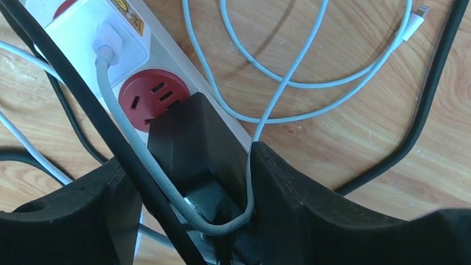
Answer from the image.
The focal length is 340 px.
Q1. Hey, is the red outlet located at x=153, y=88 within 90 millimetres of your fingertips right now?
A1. yes

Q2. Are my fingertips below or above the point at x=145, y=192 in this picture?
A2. above

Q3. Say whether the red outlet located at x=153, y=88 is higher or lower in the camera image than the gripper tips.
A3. higher

